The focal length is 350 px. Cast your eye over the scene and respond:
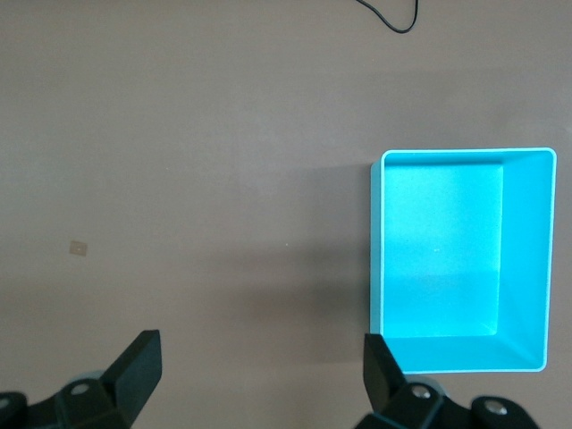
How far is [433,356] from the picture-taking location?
53.3cm

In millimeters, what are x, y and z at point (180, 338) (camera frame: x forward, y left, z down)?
(597, 187, 212)

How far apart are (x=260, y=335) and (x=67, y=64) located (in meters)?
0.553

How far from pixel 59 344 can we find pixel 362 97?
669 mm

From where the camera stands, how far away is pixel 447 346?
562 millimetres

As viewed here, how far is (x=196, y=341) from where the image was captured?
59.7cm

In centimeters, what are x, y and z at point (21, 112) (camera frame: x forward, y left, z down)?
(56.6, 44.2, -17.2)

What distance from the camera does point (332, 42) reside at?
21.99 inches

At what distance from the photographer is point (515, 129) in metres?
0.570

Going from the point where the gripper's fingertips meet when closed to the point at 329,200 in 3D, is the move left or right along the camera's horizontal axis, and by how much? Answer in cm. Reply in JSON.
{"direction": "right", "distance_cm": 7.9}

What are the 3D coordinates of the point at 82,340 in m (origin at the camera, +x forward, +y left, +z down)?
(0.597, 0.358, 0.218)

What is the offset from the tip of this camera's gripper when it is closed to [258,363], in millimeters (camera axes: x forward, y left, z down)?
(437, 41, 197)

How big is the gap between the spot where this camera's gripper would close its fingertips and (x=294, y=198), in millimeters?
424

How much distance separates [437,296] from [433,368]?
0.132m

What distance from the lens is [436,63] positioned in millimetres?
561

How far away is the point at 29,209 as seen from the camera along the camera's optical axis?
0.579m

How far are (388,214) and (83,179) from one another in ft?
1.687

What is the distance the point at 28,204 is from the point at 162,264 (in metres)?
0.247

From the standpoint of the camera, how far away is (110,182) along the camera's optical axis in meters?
0.576

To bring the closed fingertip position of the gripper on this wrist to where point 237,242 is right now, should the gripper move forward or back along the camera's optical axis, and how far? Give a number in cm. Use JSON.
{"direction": "forward", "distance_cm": 42.0}

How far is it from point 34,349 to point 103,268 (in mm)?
192

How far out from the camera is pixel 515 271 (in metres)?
0.547
